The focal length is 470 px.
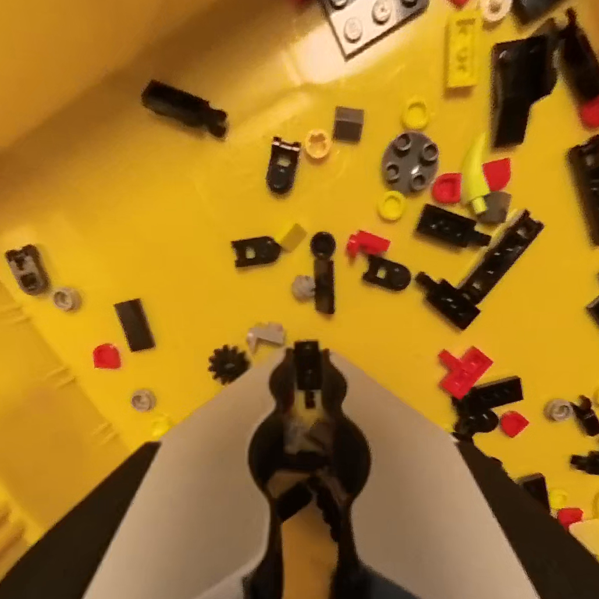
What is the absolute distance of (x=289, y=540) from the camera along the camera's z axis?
0.163 m

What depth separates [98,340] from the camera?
15.6 centimetres

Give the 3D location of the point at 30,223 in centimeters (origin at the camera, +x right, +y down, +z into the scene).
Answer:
(-8.1, -2.0, 15.2)

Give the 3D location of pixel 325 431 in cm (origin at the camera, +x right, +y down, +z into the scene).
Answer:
(0.9, 4.6, 15.1)

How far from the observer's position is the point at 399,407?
103 mm

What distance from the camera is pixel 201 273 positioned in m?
0.152

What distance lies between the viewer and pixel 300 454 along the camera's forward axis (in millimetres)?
154

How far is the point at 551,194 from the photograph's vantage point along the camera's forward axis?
0.145m

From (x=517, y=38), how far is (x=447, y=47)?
0.063ft

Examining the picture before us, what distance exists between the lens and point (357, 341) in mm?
152

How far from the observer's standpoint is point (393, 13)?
13.9 centimetres

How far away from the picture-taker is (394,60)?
0.469 ft

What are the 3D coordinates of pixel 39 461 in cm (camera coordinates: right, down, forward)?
(-7.3, 4.7, 12.7)
